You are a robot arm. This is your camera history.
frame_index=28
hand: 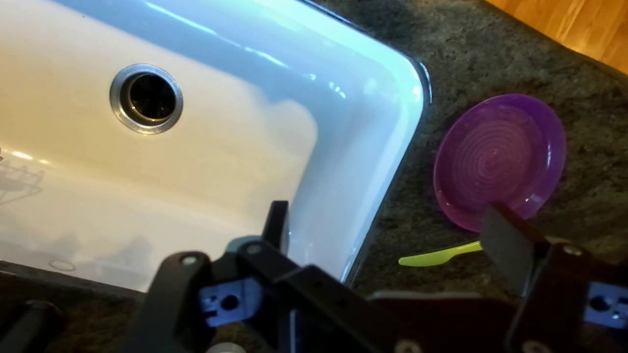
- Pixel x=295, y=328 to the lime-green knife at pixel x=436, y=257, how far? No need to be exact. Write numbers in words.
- Forty-five centimetres
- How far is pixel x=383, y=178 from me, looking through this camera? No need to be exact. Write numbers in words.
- Forty-nine centimetres
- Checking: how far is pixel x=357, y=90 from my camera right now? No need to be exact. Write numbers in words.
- Fifty-eight centimetres
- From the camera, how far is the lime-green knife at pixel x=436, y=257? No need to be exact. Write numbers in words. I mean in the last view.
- Fifty-one centimetres
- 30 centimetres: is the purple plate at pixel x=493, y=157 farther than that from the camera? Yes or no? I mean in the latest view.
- Yes
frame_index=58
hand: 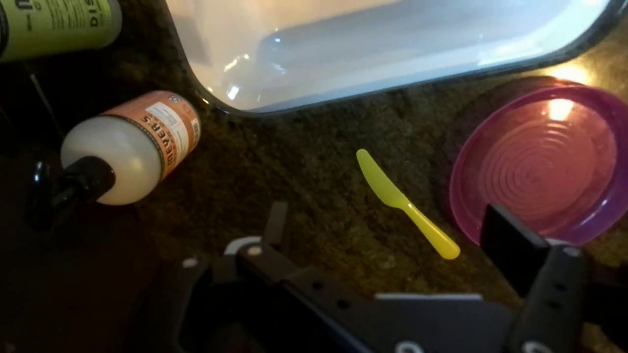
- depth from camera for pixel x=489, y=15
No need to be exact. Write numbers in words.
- Thirty-four centimetres
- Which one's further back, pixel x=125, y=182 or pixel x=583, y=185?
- Pixel x=583, y=185
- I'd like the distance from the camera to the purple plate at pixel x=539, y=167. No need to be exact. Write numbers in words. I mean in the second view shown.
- Thirty-seven centimetres
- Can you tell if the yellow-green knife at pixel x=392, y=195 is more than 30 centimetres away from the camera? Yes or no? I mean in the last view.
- Yes
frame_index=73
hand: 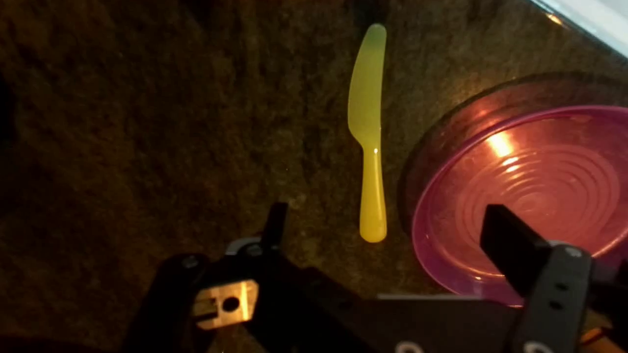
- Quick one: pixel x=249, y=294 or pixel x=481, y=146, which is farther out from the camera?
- Pixel x=481, y=146
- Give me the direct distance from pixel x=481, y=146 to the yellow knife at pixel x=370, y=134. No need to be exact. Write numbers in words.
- Eight centimetres
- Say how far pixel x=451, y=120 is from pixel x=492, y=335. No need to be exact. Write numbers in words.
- Nineteen centimetres
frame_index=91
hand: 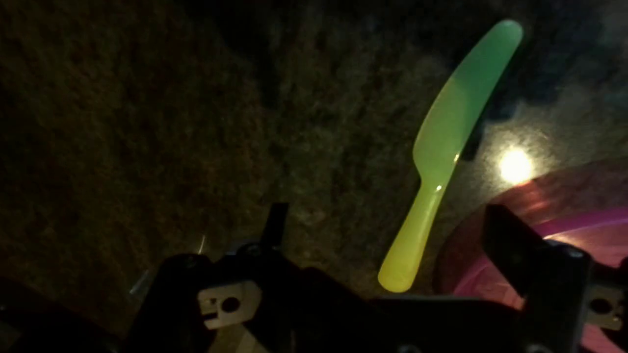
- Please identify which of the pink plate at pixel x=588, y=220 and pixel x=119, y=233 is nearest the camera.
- The pink plate at pixel x=588, y=220
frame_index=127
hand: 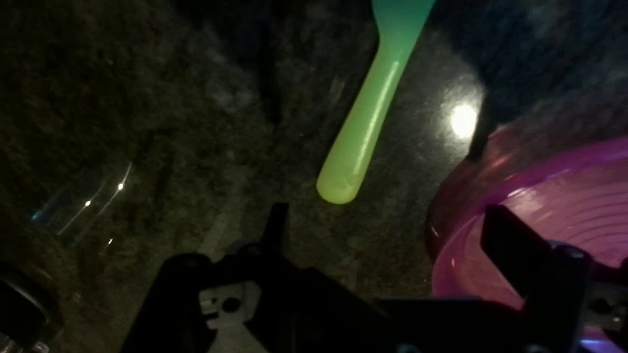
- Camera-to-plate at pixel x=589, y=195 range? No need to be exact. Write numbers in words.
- Seventeen centimetres
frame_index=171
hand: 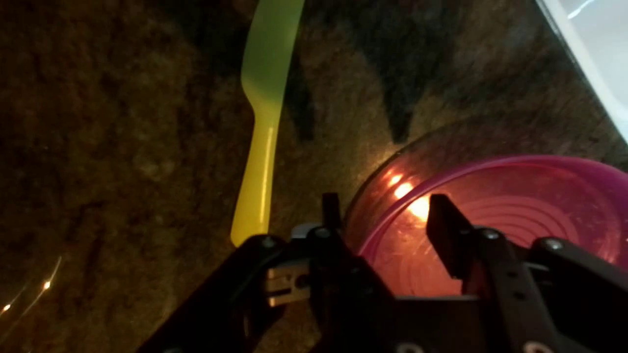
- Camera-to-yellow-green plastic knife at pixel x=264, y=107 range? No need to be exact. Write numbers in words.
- Nineteen centimetres
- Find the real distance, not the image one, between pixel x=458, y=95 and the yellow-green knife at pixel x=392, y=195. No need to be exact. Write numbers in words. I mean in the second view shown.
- Twelve centimetres
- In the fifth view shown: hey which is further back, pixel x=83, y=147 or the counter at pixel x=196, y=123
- Pixel x=83, y=147
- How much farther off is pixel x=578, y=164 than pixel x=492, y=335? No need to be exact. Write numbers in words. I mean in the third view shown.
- Seventeen centimetres
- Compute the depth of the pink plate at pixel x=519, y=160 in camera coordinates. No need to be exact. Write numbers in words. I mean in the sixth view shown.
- Nineteen centimetres
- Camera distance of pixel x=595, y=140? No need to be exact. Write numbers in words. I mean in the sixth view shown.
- Nineteen centimetres
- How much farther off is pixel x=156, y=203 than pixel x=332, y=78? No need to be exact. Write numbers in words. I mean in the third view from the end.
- Nine centimetres
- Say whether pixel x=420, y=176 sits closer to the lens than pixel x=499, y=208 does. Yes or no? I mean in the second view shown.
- No
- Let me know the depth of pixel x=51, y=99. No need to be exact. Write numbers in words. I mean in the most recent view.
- Nineteen centimetres
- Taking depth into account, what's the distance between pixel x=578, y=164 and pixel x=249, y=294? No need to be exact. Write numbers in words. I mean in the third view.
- Twenty-five centimetres
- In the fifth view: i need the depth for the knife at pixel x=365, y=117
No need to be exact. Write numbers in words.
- Sixteen centimetres
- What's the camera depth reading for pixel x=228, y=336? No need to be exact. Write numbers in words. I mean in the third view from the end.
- Thirty-five centimetres
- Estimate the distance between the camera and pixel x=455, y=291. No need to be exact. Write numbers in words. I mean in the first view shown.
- Fifty-four centimetres
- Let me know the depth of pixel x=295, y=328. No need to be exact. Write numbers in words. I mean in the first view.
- Ten centimetres
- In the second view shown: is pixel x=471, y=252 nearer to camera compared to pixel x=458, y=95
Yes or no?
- No
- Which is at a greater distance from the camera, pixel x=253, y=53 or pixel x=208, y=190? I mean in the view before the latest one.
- Pixel x=208, y=190
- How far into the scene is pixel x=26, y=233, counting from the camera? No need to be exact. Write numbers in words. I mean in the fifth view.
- Thirty-one centimetres
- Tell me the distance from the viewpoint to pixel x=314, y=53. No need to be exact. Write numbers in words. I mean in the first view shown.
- Fifty-five centimetres
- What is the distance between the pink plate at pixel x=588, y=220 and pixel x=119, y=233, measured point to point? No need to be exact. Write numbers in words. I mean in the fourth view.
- Thirty-two centimetres
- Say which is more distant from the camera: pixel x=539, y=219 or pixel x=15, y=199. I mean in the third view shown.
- Pixel x=15, y=199
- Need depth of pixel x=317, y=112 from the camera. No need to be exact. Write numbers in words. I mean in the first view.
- Sixty-four centimetres
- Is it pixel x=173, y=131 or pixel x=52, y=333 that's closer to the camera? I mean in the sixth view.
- Pixel x=173, y=131
